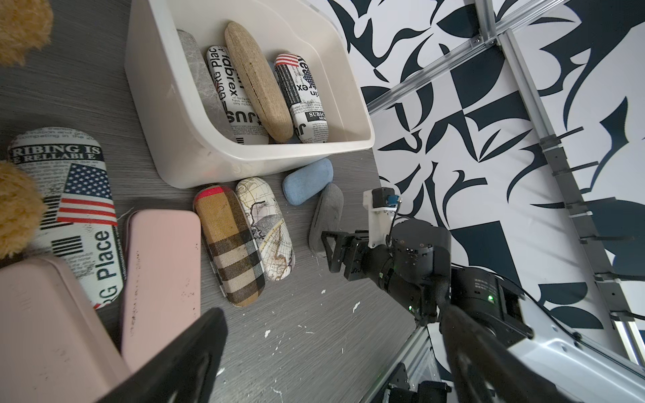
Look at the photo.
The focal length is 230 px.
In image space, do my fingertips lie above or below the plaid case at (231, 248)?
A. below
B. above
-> A. below
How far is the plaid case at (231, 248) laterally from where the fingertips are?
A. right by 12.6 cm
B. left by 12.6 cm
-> B. left by 12.6 cm
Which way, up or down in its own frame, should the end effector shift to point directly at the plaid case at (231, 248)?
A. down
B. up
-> A. down
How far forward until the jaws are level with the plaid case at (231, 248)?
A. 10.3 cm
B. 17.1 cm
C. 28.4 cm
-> B. 17.1 cm
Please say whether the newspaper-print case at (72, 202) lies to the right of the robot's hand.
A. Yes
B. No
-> B. No
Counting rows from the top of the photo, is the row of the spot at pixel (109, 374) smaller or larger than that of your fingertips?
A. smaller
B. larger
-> B. larger
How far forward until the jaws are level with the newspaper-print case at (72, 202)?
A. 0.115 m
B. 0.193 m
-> A. 0.115 m
